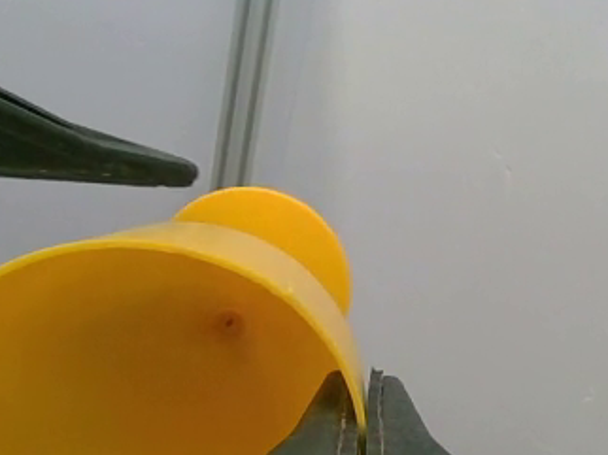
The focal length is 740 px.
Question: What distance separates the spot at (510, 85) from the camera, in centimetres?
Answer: 58.3 cm

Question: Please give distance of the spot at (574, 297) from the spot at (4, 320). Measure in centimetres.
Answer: 49.6 cm

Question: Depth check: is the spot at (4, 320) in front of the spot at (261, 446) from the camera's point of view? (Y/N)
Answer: Y

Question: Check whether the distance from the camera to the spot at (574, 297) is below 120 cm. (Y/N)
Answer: Y

